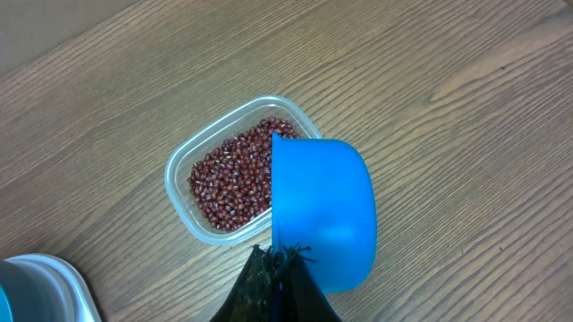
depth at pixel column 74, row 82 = 40.6cm
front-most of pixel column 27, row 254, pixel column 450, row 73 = Pixel column 27, row 254
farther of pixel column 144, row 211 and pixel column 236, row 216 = Pixel column 144, row 211
